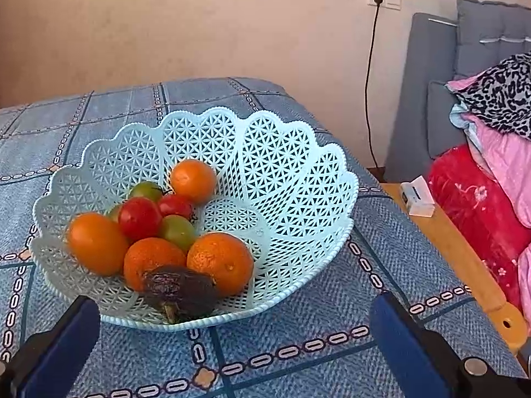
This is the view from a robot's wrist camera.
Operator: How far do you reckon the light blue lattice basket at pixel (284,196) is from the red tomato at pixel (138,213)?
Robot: 114 millimeters.
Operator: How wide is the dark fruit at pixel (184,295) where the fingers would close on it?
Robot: 38 millimeters.
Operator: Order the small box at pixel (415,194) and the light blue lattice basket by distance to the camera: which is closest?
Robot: The light blue lattice basket.
